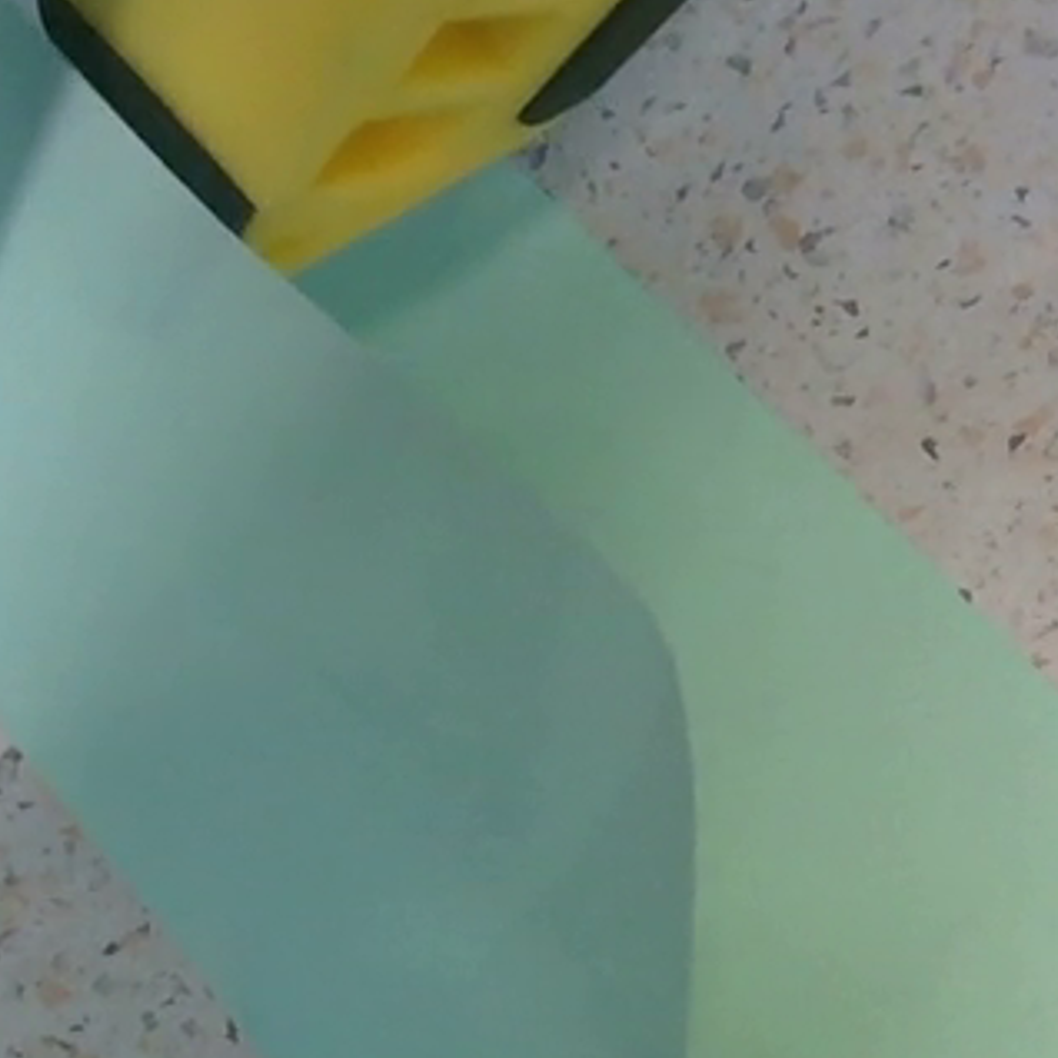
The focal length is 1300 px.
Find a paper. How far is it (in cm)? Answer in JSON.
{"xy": [414, 810], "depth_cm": 14.7}
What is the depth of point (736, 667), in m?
0.145
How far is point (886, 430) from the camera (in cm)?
14.3
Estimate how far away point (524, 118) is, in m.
0.095
